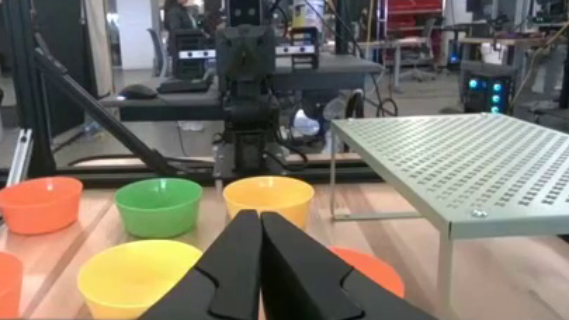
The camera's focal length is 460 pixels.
Query: How much lateral travel brings the tool tip in line with the yellow bowl at x=131, y=274?
A: 9.6 cm right B: 9.6 cm left
Result: B
Query: From the hand camera, give the yellow bowl at x=131, y=274's vertical offset from the gripper centerline.
A: 21.5 cm down B: 21.5 cm up
Result: A
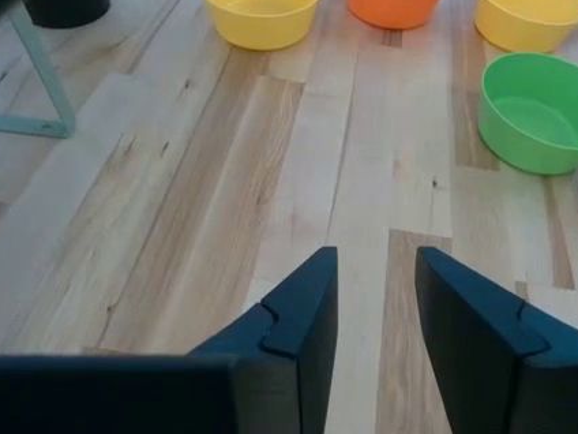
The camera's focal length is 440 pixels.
Query: How much lateral travel brings the tool tip in line with the green bowl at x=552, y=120?
A: 18.6 cm right B: 18.6 cm left
Result: A
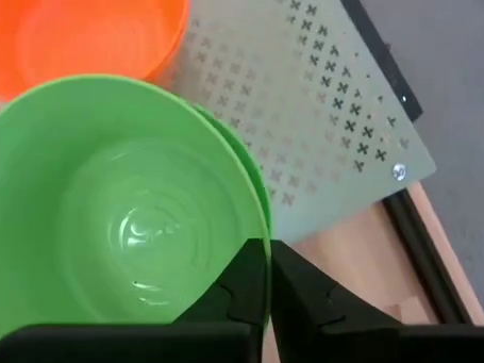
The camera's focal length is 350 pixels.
Query: How much lateral travel brings the tool tip in line with the orange bowl at x=21, y=43?
A: 12.5 cm left B: 12.5 cm right
Result: A
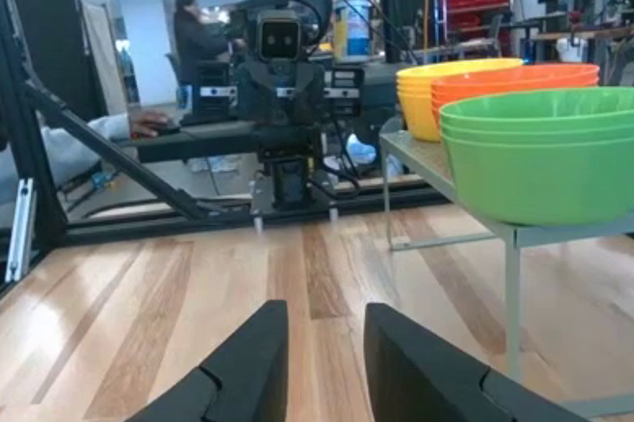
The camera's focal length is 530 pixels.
Query: How much lateral travel brings the tool tip in line with the bowl at x=579, y=181?
A: 13.6 cm left B: 13.6 cm right
Result: B
